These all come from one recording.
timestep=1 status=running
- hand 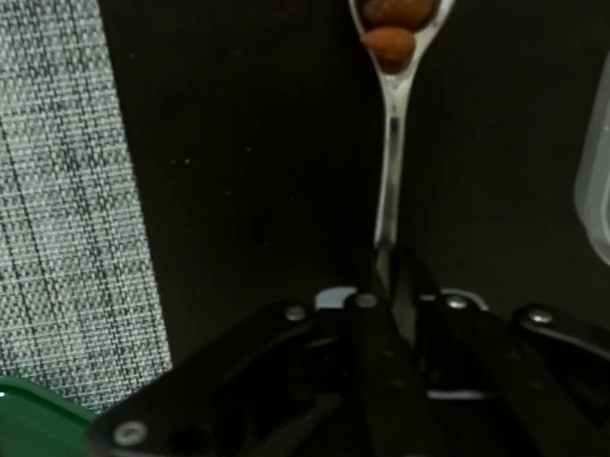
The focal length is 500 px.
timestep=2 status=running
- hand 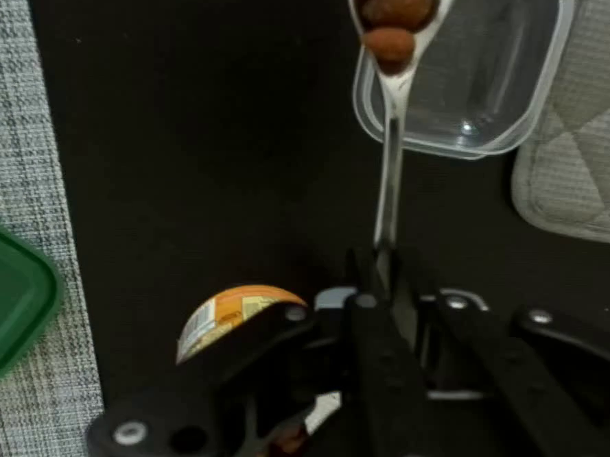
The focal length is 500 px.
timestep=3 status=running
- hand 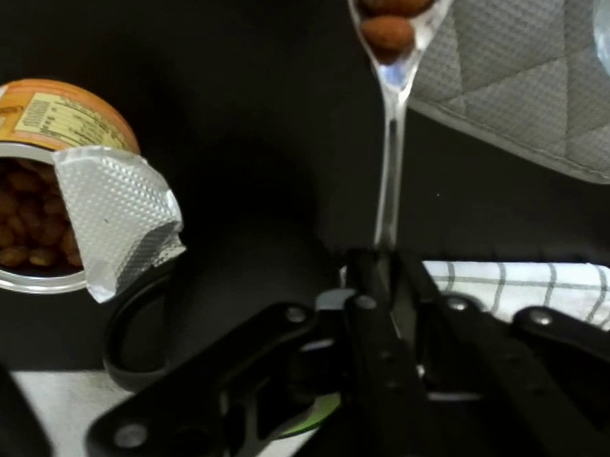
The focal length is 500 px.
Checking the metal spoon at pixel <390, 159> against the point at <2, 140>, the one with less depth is the metal spoon at pixel <390, 159>.
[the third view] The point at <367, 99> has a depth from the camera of 27.0 cm.
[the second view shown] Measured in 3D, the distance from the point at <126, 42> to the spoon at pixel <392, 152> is 14.1 cm.
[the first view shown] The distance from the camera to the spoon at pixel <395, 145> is 16.9 cm.
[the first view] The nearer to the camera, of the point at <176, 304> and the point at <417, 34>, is the point at <417, 34>.
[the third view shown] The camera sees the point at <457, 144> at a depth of 29.6 cm.
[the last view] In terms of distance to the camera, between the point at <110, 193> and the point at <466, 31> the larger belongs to the point at <466, 31>.
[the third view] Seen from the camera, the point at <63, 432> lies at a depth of 35.9 cm.
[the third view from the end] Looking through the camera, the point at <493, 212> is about 18.5 cm away.
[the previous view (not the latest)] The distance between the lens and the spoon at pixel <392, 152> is 16.7 cm.
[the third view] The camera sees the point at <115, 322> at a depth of 28.4 cm.
